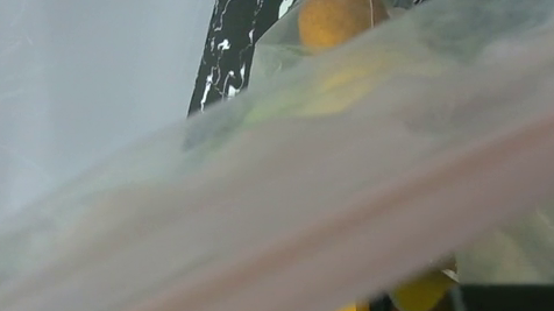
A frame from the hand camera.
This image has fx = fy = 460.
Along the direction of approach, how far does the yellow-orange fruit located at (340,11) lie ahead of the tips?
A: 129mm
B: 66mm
A
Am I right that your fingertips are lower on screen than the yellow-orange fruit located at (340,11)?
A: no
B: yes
B
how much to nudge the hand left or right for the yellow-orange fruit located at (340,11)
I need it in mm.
3mm right
